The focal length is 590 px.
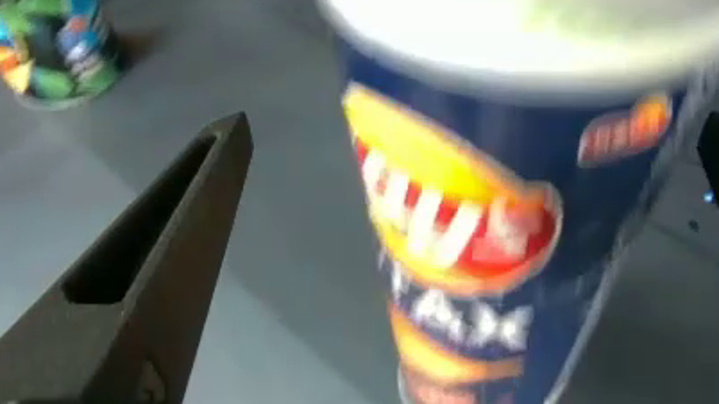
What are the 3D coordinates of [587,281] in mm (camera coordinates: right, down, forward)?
(45, 16, 112)

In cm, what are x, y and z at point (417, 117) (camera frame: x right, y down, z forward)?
(0.8, -1.2, 8.0)

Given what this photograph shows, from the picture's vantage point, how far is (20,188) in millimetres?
338

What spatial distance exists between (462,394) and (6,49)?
30.8cm

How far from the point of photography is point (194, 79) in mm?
376

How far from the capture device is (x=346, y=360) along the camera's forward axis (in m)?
0.26

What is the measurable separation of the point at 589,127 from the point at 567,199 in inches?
0.65

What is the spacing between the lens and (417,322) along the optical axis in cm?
14.0

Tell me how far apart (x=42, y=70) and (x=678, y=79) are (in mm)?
361

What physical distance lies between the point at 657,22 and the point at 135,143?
0.33 meters

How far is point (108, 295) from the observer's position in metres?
0.09

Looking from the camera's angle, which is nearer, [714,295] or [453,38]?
[453,38]

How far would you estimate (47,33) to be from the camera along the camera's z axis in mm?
334

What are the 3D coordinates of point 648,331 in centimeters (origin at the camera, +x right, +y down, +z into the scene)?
(12.7, 5.7, 25.0)

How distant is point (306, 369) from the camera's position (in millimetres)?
260

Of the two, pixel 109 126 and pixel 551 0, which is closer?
pixel 551 0

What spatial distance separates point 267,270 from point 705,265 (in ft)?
0.68

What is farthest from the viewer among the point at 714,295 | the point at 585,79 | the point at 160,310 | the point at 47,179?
the point at 47,179

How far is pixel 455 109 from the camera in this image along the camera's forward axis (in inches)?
2.94

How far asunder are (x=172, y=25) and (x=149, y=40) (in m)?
0.02

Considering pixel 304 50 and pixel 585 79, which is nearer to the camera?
pixel 585 79

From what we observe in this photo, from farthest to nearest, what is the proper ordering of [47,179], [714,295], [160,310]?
[47,179] > [714,295] > [160,310]

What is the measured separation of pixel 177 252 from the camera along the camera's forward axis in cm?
9.7
